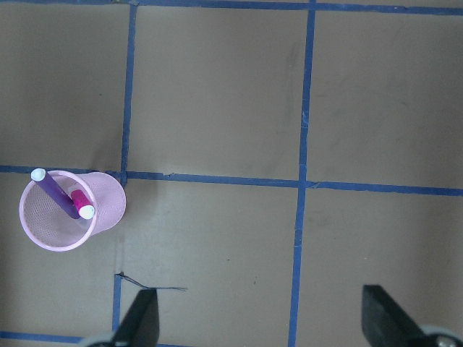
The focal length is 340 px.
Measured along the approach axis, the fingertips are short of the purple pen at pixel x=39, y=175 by 157 millimetres.
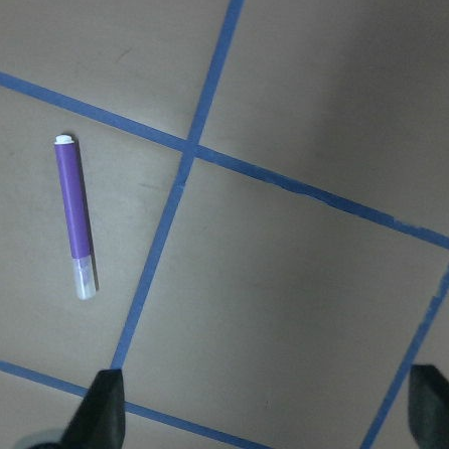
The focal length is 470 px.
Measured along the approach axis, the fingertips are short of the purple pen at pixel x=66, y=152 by 209 millimetres.
